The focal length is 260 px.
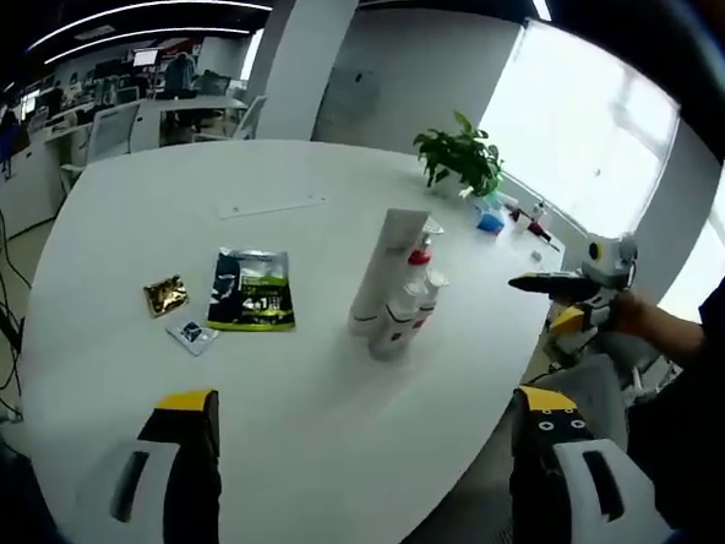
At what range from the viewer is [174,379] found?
21.3 cm

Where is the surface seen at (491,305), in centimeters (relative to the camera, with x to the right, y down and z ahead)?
(28.1, 7.3, 51.3)

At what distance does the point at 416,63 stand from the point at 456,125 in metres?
0.98

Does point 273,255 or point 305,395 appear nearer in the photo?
point 305,395

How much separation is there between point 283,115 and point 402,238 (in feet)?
9.78

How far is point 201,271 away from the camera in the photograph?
0.34 m

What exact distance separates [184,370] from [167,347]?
0.131ft

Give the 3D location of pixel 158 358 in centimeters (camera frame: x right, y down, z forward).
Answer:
(-23.9, 9.9, 22.1)

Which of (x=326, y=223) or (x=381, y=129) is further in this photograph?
(x=381, y=129)

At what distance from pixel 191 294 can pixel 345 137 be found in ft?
11.54

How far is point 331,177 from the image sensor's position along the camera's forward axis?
78.9cm

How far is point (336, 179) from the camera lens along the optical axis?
2.568ft

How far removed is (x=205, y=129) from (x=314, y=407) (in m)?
3.68

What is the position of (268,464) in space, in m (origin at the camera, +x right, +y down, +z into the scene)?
(-0.092, 0.185, 0.187)

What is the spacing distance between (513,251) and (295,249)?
778 millimetres

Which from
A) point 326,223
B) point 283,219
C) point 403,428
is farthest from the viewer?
point 326,223

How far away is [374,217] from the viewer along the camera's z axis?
64.8 cm

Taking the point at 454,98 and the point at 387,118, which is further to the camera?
the point at 387,118

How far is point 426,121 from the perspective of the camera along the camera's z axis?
2.44 meters

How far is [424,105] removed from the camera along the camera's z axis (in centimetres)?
239.0

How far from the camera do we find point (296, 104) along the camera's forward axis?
97.43 inches

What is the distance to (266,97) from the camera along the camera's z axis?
58.67 inches

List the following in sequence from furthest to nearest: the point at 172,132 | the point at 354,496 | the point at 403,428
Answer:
1. the point at 172,132
2. the point at 403,428
3. the point at 354,496
